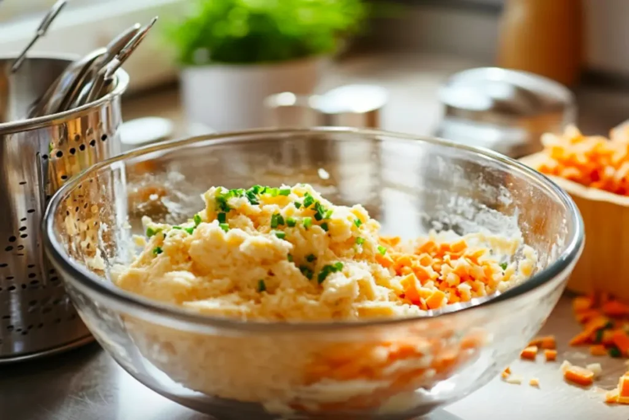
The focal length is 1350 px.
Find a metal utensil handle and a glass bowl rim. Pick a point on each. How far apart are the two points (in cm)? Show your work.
Metal utensil handle: pixel (117, 63), depth ≈ 71.2 cm
Glass bowl rim: pixel (295, 326), depth ≈ 56.8 cm
Offset in the image plane ≈ 15.9 cm
Depth offset = 71.2 − 56.8 = 14.4 cm
Total distance = √(offset in the image plane² + depth offset²) = √(15.9² + 14.4²) = 21.5 cm
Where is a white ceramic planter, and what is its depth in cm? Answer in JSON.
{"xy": [243, 91], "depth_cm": 111.4}
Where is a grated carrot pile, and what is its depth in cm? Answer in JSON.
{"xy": [446, 271], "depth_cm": 69.2}
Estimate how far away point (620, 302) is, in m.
0.79
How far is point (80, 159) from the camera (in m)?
0.70
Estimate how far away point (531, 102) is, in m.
1.08
